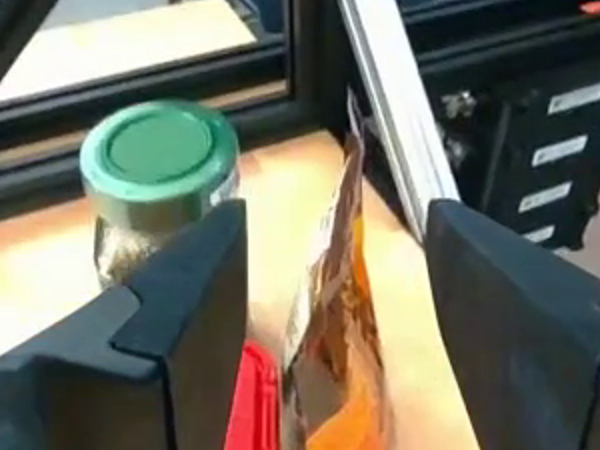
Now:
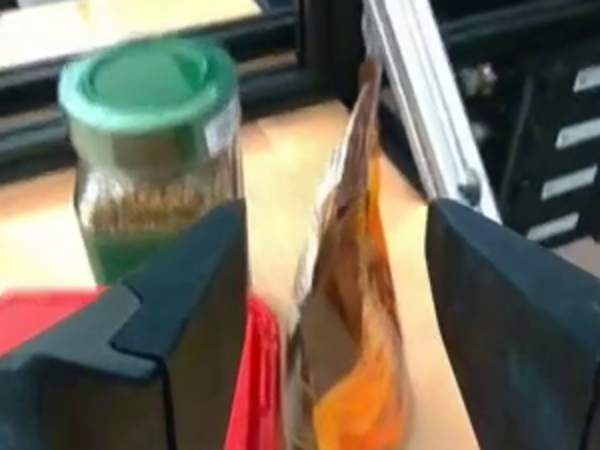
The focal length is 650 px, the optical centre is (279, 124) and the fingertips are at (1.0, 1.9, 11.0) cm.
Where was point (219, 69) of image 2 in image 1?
[221, 137]
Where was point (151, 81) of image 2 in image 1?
[161, 154]
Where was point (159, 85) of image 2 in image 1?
[168, 157]
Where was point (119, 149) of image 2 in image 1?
[133, 214]
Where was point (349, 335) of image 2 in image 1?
[335, 382]
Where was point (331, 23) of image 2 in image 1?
[319, 55]
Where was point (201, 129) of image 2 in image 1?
[206, 196]
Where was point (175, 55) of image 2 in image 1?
[181, 129]
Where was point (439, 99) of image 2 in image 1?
[419, 133]
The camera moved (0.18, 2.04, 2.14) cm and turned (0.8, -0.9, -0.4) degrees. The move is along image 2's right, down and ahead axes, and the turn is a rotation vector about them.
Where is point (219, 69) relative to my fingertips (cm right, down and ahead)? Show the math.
Match in image 1: (221, 137)
Lens distortion: small
Corrected for the turn = (221, 137) rotated by (-0.8, 0.9, 0.4) degrees = (231, 146)
Disparity in y = 146 − 69 = 77 px
Pixels from centre = 146 − 124 = 22 px
Depth = (focal length × move down − pixels from centre × move ahead) ÷ disparity = (650 × 2.04 − 22 × 2.14) ÷ 77 = (1326 − 47.08) ÷ 77 = 1278.92 ÷ 77 = 16.6 cm
Right of the camera = (x − centre x) × depth ÷ focal length = (219 − 279) × 16.6 ÷ 650 = -1.5 cm
Down from the camera = (y − centre y) × depth ÷ focal length = (69 − 124) × 16.6 ÷ 650 = -1.4 cm
From the fingertips = (right, down, depth) − fingertips = (-1.5, -1.4, 16.6) − (1.0, 1.9, 11.0) = (-2.5, -3.3, 5.6) cm
Would the fingertips close on that exact spot? no
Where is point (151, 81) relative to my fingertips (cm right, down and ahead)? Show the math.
Match in image 1: (161, 154)
Lens distortion: small
Corrected for the turn = (161, 154) rotated by (-0.8, 0.9, 0.4) degrees = (171, 162)
Disparity in y = 162 − 81 = 81 px
Pixels from centre = 162 − 124 = 38 px
Depth = (focal length × move down − pixels from centre × move ahead) ÷ disparity = (650 × 2.04 − 38 × 2.14) ÷ 81 = (1326 − 81.32) ÷ 81 = 1244.68 ÷ 81 = 15.4 cm
Right of the camera = (x − centre x) × depth ÷ focal length = (151 − 279) × 15.4 ÷ 650 = -3.0 cm
Down from the camera = (y − centre y) × depth ÷ focal length = (81 − 124) × 15.4 ÷ 650 = -1.0 cm
From the fingertips = (right, down, depth) − fingertips = (-3.0, -1.0, 15.4) − (1.0, 1.9, 11.0) = (-4.0, -2.9, 4.4) cm
Would the fingertips close on that exact spot? no
